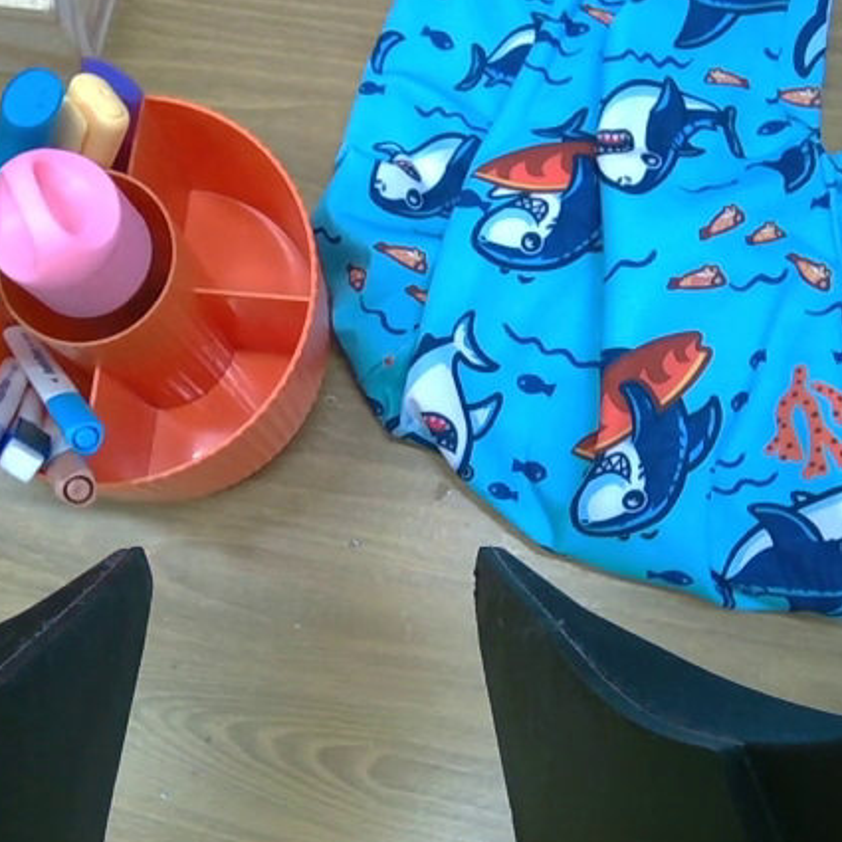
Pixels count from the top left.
Distance from the jaw tips to the shark-print cloth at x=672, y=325 along the approach axis (millimeters)?
Answer:
157 millimetres.
What's the sideways correction so the jaws line up with the shark-print cloth (millimeters)?
Answer:
Right 139 millimetres.
